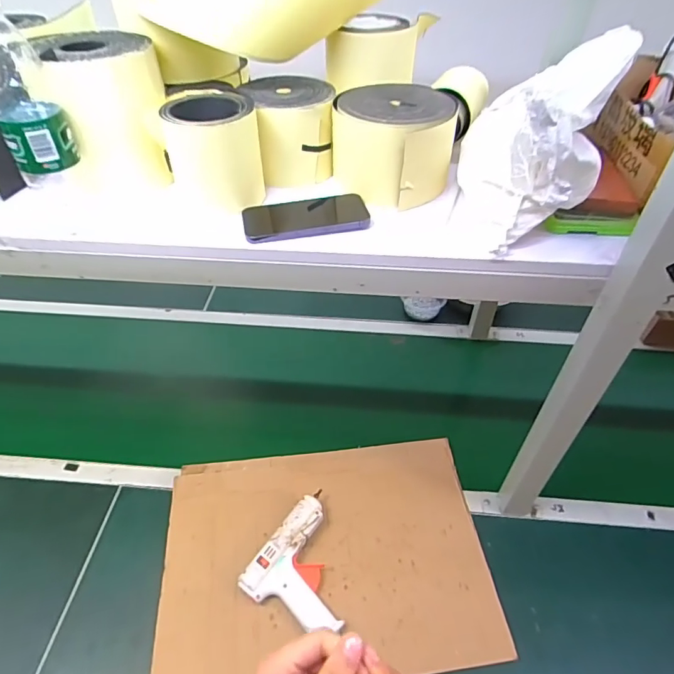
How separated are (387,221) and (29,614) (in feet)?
2.53

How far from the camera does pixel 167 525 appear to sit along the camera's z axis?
0.77 meters

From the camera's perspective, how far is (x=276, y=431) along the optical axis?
1.27m

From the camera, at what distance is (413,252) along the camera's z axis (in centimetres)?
53.5

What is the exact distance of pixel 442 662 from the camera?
0.64 metres

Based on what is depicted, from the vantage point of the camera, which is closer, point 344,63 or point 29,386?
point 344,63

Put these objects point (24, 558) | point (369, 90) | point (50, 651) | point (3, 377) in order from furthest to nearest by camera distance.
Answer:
point (3, 377) > point (24, 558) > point (50, 651) > point (369, 90)

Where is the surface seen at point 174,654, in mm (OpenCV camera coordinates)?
(-230, 449, 655)

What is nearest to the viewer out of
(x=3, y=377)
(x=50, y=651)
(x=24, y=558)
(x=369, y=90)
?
(x=369, y=90)

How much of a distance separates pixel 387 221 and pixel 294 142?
0.15 m

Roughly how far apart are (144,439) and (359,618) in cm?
79.2

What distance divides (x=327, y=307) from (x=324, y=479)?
0.52 meters

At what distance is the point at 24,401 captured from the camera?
1127mm

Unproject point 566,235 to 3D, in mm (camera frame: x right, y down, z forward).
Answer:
(261, -116, 528)

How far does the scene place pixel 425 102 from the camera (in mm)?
558

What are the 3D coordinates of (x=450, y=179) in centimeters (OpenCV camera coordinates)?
(14.6, -20.4, 59.8)

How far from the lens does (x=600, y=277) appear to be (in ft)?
1.65

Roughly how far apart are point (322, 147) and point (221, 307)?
70.4 cm

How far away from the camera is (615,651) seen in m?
0.66

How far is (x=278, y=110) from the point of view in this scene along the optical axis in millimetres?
541

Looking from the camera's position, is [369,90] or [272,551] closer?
[369,90]

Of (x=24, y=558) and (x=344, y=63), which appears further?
(x=24, y=558)

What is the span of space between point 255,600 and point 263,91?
70.3cm
